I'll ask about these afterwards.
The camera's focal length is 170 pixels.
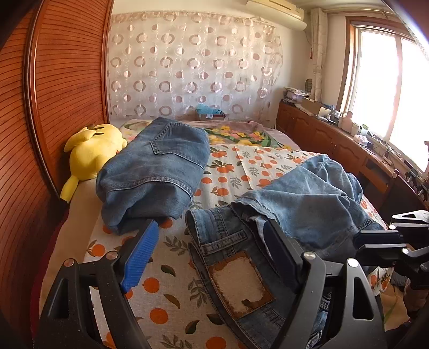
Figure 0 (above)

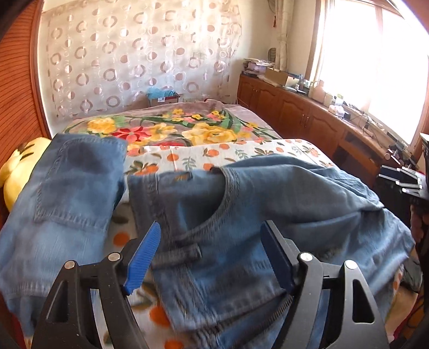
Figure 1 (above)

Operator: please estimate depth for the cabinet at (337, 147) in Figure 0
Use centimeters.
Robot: Close to 124.2 cm.
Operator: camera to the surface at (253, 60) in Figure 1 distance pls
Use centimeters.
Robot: I'd estimate 165.7 cm.
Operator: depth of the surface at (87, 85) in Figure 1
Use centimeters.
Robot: 118.0 cm, roughly.
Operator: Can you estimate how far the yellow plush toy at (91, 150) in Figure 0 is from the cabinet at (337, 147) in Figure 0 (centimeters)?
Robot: Around 185.1 cm, point to point.
